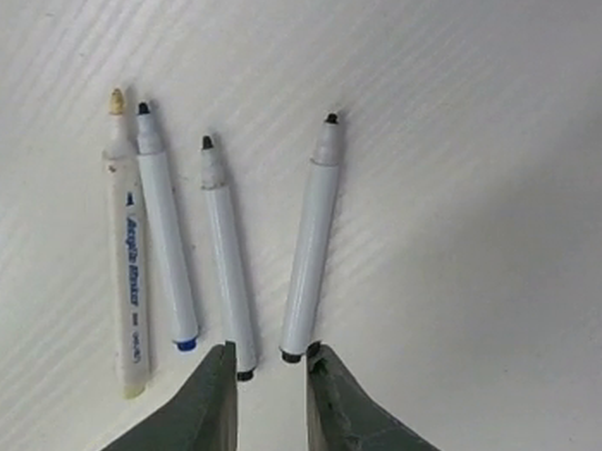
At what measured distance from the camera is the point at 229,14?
7.80 inches

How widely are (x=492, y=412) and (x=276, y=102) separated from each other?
126 millimetres

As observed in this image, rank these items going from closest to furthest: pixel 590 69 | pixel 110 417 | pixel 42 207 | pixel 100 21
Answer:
pixel 590 69, pixel 100 21, pixel 42 207, pixel 110 417

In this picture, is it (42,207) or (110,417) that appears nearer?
(42,207)

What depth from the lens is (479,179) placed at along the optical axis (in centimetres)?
20.1

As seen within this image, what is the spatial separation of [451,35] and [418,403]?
12.2cm

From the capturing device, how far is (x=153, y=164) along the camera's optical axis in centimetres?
21.2

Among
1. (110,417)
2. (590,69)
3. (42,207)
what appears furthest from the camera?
(110,417)

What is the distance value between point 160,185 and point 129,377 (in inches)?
2.97

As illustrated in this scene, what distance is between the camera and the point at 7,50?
215 mm

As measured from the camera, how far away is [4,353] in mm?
261

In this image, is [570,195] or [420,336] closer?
[570,195]

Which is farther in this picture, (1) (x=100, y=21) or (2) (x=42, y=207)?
(2) (x=42, y=207)

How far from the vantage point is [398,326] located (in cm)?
22.3

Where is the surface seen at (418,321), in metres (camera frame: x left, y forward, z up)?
(-0.039, 0.221, -0.032)

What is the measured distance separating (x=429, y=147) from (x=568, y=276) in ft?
0.19

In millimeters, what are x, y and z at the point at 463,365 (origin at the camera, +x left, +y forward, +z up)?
(-54, 224, -47)

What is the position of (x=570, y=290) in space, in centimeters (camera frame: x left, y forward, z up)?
(-8.3, 20.8, -2.0)

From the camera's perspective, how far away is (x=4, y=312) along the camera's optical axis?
253 millimetres

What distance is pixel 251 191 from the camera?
0.709 feet

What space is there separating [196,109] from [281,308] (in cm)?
7.2

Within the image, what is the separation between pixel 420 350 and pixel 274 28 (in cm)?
11.3

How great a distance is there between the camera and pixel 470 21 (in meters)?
0.19
